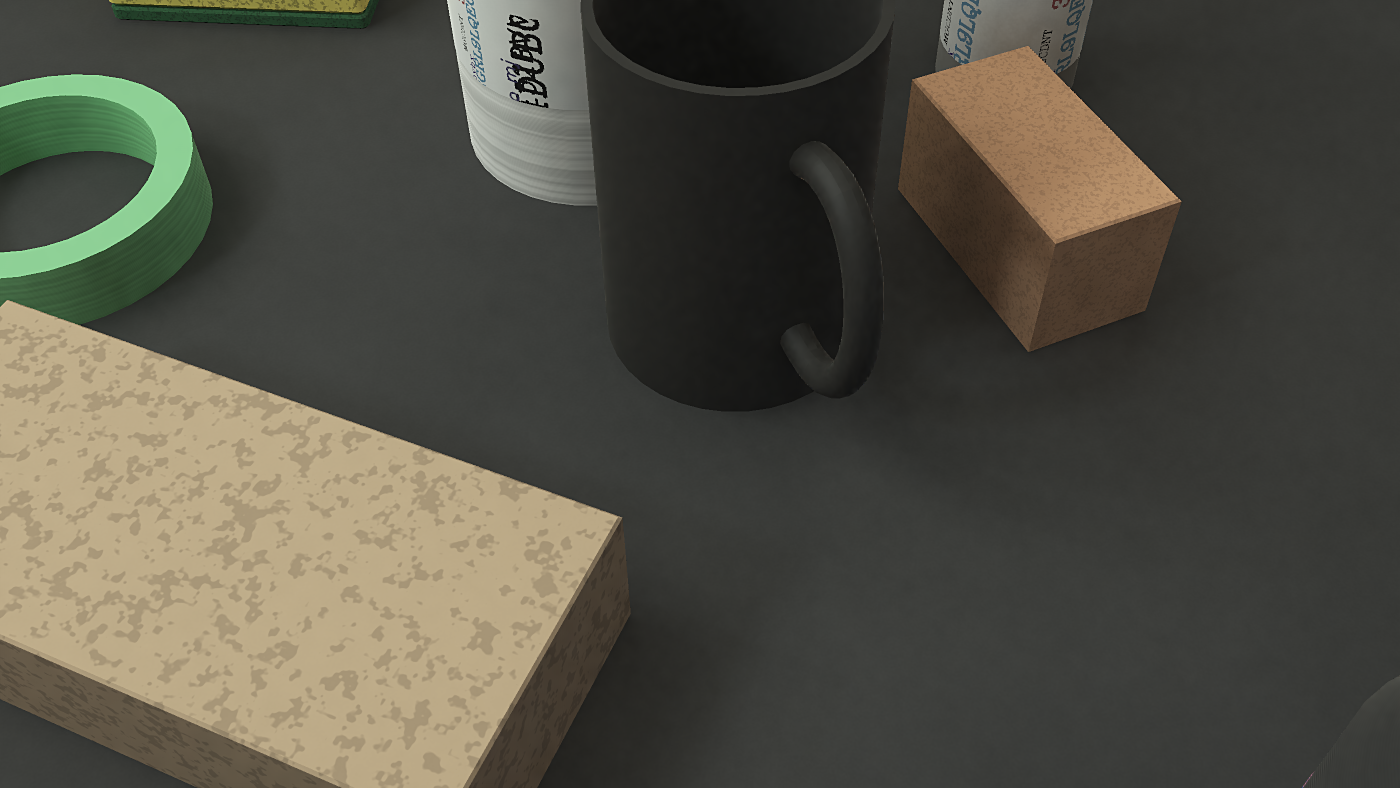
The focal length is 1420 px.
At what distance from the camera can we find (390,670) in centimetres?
31.1

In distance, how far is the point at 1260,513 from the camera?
0.391 m

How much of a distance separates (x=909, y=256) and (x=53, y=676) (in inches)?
10.87

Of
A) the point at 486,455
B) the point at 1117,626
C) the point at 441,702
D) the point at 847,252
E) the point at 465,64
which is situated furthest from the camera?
the point at 465,64

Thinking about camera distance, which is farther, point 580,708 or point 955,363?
point 955,363

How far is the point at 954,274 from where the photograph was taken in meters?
0.453

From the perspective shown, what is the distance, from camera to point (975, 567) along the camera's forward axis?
38.1cm

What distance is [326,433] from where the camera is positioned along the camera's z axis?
0.355m

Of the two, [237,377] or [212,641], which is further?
[237,377]

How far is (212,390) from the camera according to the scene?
0.364m

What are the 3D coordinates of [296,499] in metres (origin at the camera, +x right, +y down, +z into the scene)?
(-0.097, 0.025, 0.342)

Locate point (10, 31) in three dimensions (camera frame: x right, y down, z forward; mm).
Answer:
(-263, -138, 542)

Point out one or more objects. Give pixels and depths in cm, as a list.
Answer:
- box [1034,196]: 40.7 cm

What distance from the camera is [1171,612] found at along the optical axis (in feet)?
1.217

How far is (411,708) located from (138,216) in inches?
8.35

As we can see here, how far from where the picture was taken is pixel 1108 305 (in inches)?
16.91

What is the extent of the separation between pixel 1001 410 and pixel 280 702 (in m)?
0.219

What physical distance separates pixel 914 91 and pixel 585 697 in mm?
215
